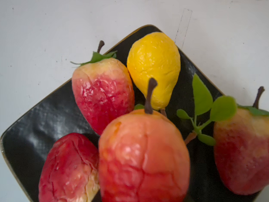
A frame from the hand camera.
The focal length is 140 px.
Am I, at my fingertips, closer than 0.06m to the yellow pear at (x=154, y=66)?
nope
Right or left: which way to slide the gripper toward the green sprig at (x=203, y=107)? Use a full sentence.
Relative to my fingers, the green sprig at (x=203, y=107) is on my right.
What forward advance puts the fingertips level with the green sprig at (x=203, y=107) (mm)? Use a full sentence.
To be level with the green sprig at (x=203, y=107), the gripper must still advance 40mm.
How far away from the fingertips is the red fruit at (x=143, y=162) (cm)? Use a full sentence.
Distance from the claw tips to the red fruit at (x=143, y=162) is estimated at 4.2cm.
